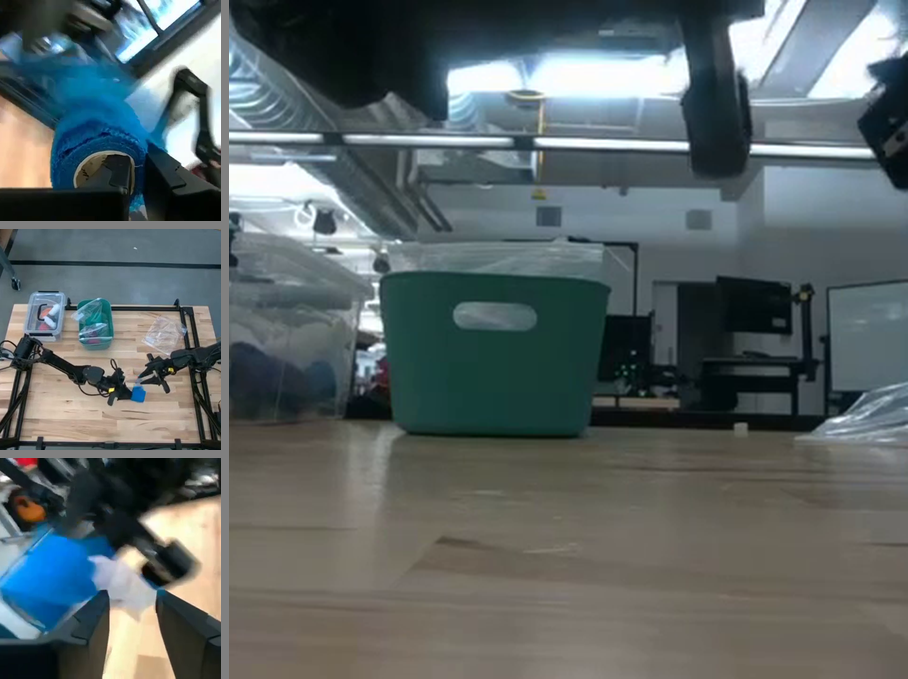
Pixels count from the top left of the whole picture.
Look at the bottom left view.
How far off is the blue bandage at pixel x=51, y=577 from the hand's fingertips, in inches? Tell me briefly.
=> Looks like 2.7 inches.
